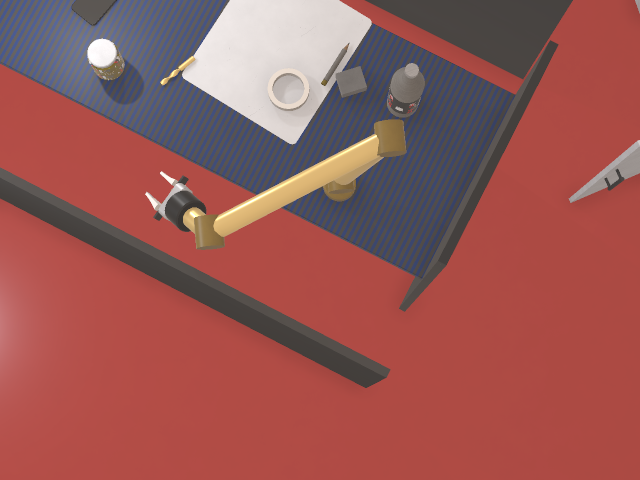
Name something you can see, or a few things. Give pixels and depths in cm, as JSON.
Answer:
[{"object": "marker", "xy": [335, 65], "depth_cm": 319.2}, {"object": "jar", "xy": [105, 59], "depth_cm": 308.2}]

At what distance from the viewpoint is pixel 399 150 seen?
8.669 ft

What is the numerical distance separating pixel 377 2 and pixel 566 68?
0.603 meters

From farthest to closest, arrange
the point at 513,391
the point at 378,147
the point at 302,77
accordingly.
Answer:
1. the point at 513,391
2. the point at 302,77
3. the point at 378,147

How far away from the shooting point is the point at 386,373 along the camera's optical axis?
2820mm

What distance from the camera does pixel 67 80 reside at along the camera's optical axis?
319.7 cm

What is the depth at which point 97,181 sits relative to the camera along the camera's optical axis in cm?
395.3

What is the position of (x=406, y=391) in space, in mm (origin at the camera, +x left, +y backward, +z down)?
(-252, -3877, 442)

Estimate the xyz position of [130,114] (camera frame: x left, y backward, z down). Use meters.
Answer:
(0.454, -3.187, -0.301)

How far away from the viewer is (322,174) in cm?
268.1

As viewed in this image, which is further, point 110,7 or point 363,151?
point 110,7

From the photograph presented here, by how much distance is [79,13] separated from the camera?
321.0 centimetres

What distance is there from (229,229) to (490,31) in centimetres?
133.4

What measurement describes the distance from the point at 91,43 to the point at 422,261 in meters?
0.927

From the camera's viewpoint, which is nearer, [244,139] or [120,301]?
[244,139]

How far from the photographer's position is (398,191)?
124.67 inches

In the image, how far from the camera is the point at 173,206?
279.6 cm

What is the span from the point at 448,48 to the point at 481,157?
36.11 inches
